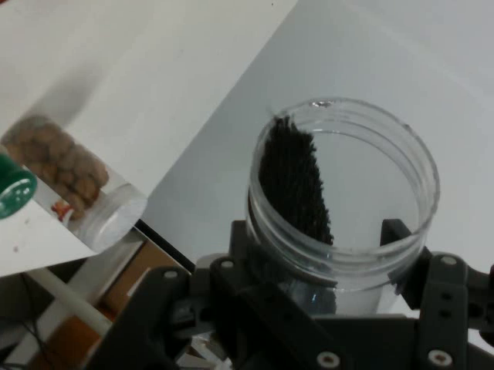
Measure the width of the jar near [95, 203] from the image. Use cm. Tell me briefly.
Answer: The span of the jar near [95, 203] from edge to edge is 6.0 centimetres.
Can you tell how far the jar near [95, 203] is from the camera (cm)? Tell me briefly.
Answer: From where the picture was taken, the jar near [95, 203] is about 38.6 centimetres away.
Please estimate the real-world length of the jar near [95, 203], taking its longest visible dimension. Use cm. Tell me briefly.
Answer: Judging from the image, the jar near [95, 203] is about 13.1 centimetres long.
